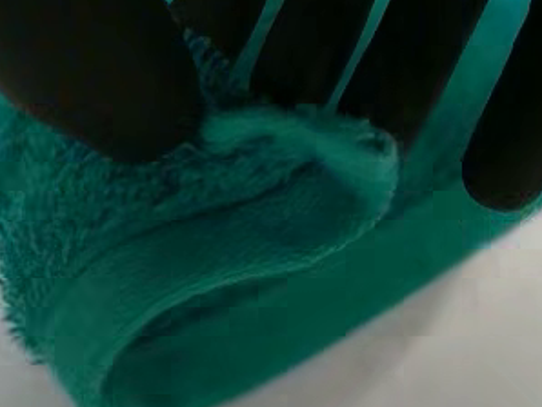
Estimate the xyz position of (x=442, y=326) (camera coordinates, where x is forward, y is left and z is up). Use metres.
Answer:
(0.162, -0.039, -0.028)

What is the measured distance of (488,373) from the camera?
159 mm

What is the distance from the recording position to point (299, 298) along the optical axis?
0.507 ft

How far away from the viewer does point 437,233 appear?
173mm

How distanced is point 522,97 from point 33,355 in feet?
0.32

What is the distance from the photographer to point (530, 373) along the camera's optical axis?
16.3 cm

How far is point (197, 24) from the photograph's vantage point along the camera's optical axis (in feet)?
0.45

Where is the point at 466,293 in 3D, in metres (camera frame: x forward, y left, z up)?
(0.168, -0.046, -0.021)

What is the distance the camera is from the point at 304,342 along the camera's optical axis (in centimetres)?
15.0

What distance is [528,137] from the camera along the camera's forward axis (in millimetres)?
121

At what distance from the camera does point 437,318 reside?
0.16m

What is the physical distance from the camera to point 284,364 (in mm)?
146

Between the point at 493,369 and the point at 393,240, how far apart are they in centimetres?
3.6

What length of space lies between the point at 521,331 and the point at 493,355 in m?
0.01

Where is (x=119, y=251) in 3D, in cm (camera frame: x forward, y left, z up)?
(11.4, 2.4, -0.8)
